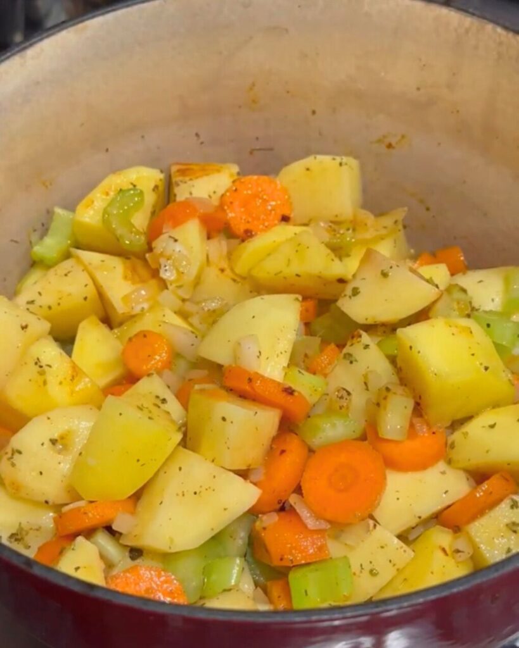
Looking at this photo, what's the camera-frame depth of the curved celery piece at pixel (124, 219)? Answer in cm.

about 45.9 cm

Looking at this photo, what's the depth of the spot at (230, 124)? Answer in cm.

about 47.9 cm

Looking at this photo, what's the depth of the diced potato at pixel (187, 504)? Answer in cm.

about 38.2 cm

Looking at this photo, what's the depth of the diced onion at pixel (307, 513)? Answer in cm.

about 39.2 cm

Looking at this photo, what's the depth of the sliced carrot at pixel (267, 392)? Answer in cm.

about 39.9 cm

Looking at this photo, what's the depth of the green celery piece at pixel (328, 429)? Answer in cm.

about 40.4 cm

